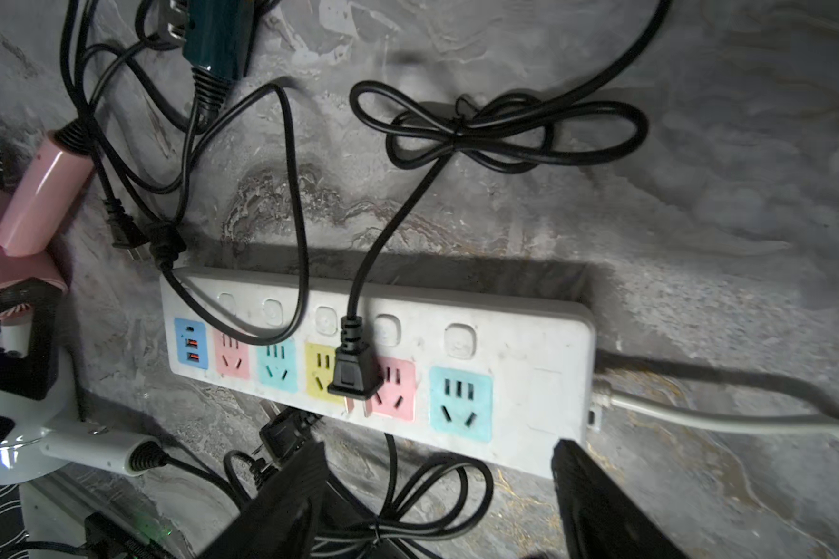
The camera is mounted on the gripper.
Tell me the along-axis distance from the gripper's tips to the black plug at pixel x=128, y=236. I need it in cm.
19.4 centimeters

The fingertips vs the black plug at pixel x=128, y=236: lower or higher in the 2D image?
lower

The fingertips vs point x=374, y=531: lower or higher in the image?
higher

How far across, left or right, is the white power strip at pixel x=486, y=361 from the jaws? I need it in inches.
right by 0.6 inches

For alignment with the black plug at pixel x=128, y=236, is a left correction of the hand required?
yes

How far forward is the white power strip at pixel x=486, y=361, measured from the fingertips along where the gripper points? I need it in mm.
63 millimeters

